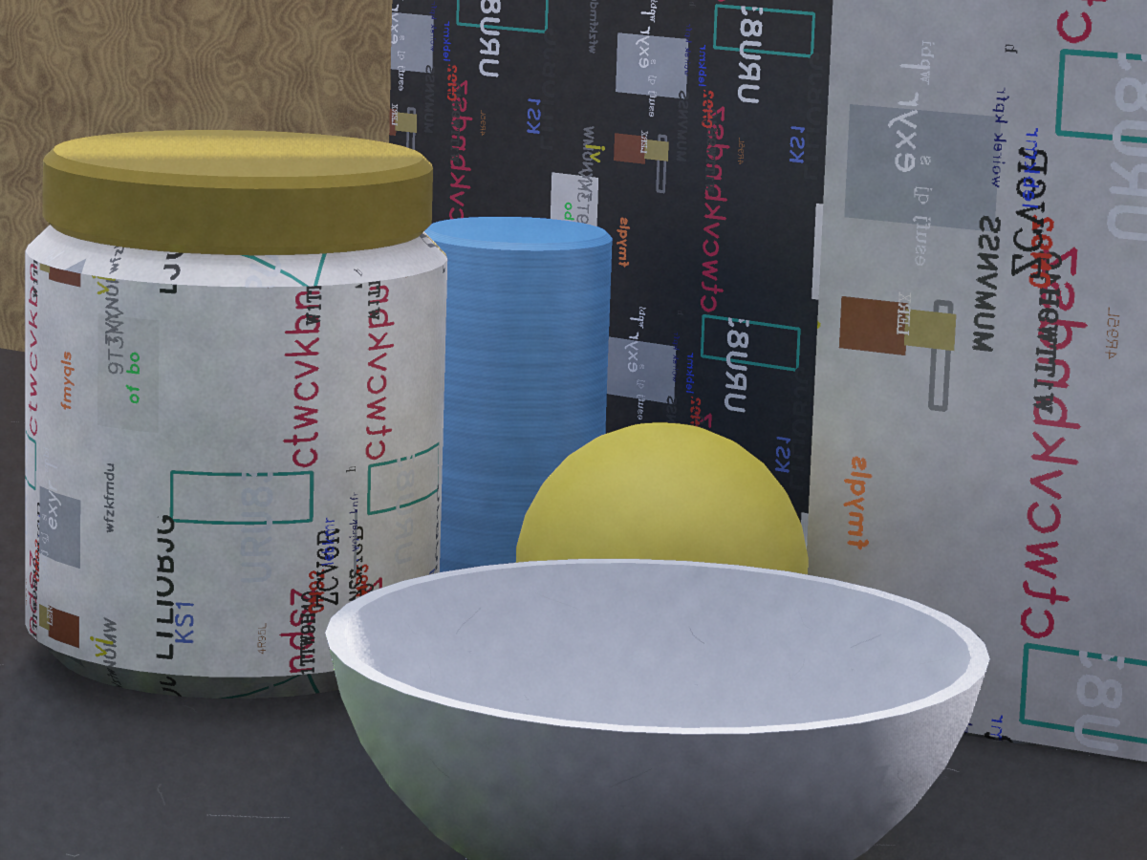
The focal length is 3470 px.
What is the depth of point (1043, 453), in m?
0.644
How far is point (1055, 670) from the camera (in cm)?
65.0
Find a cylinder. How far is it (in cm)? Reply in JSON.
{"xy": [516, 371], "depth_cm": 73.6}
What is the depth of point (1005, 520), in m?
0.650
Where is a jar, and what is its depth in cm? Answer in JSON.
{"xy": [227, 402], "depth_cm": 65.1}
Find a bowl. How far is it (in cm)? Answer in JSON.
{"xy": [654, 676], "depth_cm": 61.7}
